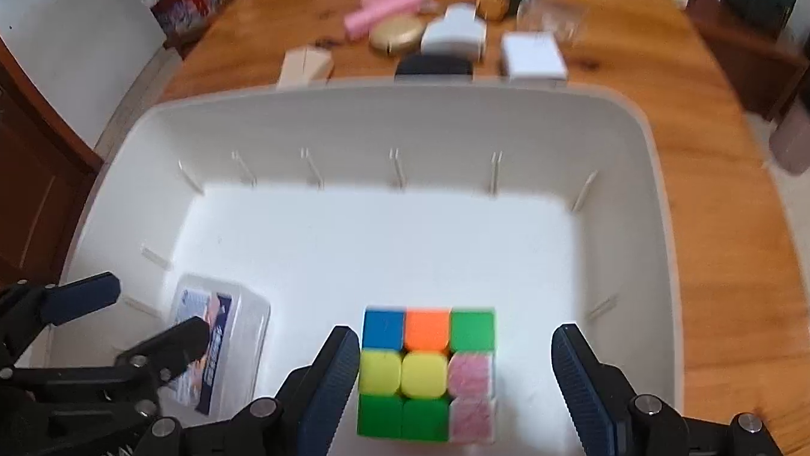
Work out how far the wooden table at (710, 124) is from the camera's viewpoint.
26.2 cm.
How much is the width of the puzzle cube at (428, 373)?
1.8 cm.
